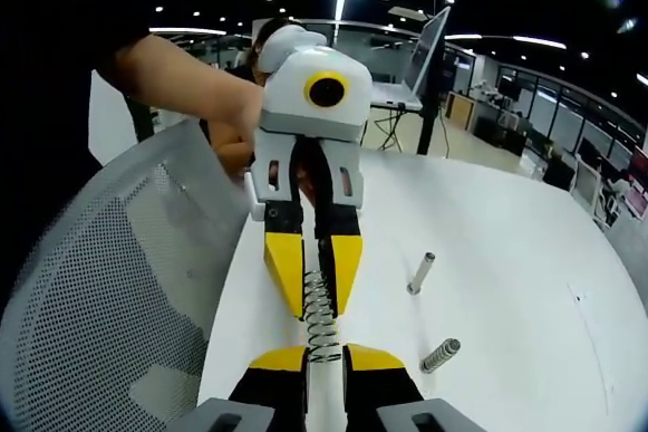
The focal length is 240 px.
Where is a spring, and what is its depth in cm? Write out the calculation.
Location: (317, 304)
Edge pixels: (304, 318), (332, 315)
Span in pixels = √((332 - 304)² + (318 - 315)²) = 28 px
Real span ≈ 1.6 cm
Distance from the camera = focal length · real span / span in pixels = 240 · 1.6 / 28 = 13.7 cm
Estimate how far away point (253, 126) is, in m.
0.195
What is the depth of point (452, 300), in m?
0.248
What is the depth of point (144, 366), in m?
0.156
